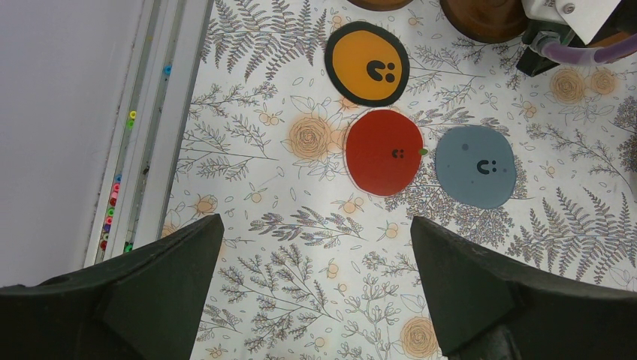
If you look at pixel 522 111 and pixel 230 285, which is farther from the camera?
pixel 522 111

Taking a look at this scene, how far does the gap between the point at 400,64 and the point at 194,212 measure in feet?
0.815

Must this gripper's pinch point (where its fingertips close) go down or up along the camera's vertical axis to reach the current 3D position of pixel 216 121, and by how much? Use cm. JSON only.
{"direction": "up", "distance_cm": 7.8}

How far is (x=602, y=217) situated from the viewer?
33.2cm

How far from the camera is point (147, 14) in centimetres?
35.1

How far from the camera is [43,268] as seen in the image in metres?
0.286

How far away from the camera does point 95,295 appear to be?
0.066 meters

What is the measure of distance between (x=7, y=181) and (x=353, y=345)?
0.311 metres

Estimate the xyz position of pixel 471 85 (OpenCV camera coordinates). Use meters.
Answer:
(0.156, -0.102, 0.331)

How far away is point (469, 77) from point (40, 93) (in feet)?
1.254

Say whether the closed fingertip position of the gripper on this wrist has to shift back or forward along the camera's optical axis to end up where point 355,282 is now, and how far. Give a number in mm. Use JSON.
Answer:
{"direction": "forward", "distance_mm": 159}

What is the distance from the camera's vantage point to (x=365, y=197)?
12.38 inches

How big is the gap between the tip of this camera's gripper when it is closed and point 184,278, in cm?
6.1

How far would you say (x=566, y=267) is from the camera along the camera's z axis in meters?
0.325

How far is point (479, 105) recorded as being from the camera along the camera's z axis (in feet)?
1.083

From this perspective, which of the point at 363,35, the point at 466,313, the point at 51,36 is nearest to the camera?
the point at 466,313

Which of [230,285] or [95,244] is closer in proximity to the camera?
[230,285]

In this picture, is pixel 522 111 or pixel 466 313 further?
pixel 522 111

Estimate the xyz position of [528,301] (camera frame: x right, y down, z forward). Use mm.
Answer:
(43, 25, 67)

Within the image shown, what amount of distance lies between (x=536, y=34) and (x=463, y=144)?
13.1cm

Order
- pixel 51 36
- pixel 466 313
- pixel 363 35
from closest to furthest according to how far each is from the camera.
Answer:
1. pixel 466 313
2. pixel 51 36
3. pixel 363 35

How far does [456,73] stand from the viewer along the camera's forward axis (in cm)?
33.1

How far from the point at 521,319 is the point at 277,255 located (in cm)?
25.3

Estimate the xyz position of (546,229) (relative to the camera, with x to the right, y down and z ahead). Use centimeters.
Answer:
(23.1, 4.7, 32.6)

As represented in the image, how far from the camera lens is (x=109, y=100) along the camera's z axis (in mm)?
334

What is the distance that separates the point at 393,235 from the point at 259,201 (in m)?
0.134

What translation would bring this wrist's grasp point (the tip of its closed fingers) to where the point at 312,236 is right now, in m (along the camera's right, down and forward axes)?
(-0.005, 0.032, 0.159)
